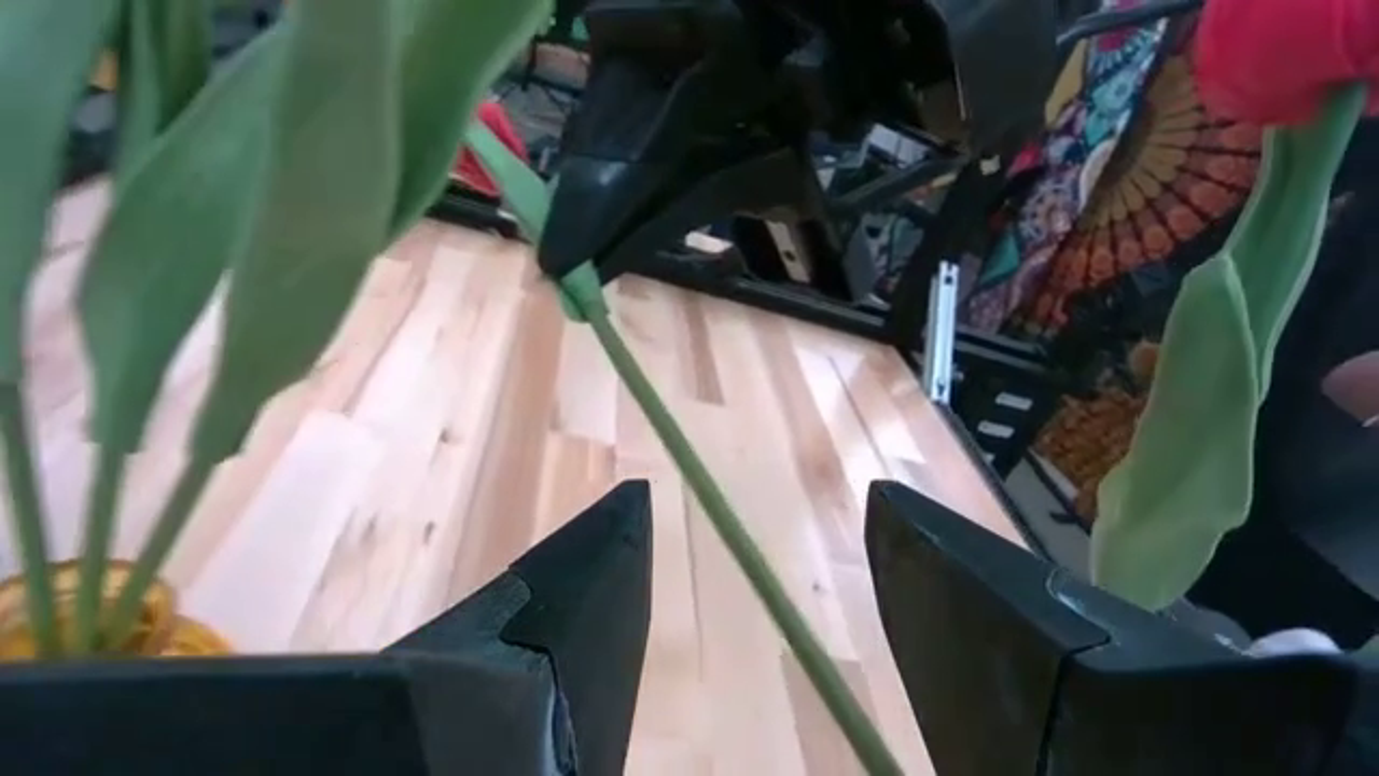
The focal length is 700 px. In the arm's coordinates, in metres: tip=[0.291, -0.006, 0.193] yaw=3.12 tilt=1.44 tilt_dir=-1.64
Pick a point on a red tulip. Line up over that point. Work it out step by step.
Red tulip: pixel (1285, 50)
Going straight down, the gripper lands: below the picture
Error right in the picture ≈ 0.037 m
Error up in the picture ≈ 0.007 m
Picture right, in the arm's axes = (cos(yaw), sin(yaw)) = (cos(3.12), sin(3.12)) = (-1.000, 0.022)
Picture up, in the arm's axes = (-sin(yaw), cos(yaw)) = (-0.022, -1.000)
Move = error right × picture right + error up × picture up = 0.037 × (-1.000, 0.022) + 0.007 × (-0.022, -1.000) = (-0.037, -0.006) m
New position = tip + move = (0.291, -0.006) + (-0.037, -0.006) = (0.254, -0.012) m
Length of the move = √((-0.037)² + (-0.006)²) = 0.037 m
Already lined up (within 0.02 m)? 0.037 ≥ 0.02, so no
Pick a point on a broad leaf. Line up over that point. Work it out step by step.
Broad leaf: pixel (70, 39)
Going straight down, the gripper lands: below the picture
Error right in the picture ≈ -0.120 m
Error up in the picture ≈ 0.026 m
Picture right, in the arm's axes = (cos(yaw), sin(yaw)) = (cos(3.12), sin(3.12)) = (-1.000, 0.022)
Picture up, in the arm's axes = (-sin(yaw), cos(yaw)) = (-0.022, -1.000)
Move = error right × picture right + error up × picture up = -0.120 × (-1.000, 0.022) + 0.026 × (-0.022, -1.000) = (0.119, -0.029) m
New position = tip + move = (0.291, -0.006) + (0.119, -0.029) = (0.410, -0.035) m
Length of the move = √(0.119² + (-0.029)²) = 0.122 m
Already lined up (within 0.02 m)? 0.122 ≥ 0.02, so no
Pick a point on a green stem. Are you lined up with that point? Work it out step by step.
Green stem: pixel (26, 505)
Going straight down, the gripper lands: below the picture
Error right in the picture ≈ -0.124 m
Error up in the picture ≈ 0.014 m
Picture right, in the arm's axes = (cos(yaw), sin(yaw)) = (cos(3.12), sin(3.12)) = (-1.000, 0.022)
Picture up, in the arm's axes = (-sin(yaw), cos(yaw)) = (-0.022, -1.000)
Move = error right × picture right + error up × picture up = -0.124 × (-1.000, 0.022) + 0.014 × (-0.022, -1.000) = (0.124, -0.017) m
New position = tip + move = (0.291, -0.006) + (0.124, -0.017) = (0.415, -0.023) m
Length of the move = √(0.124² + (-0.017)²) = 0.125 m
Lined up (within 0.02 m)? 0.125 ≥ 0.02, so no
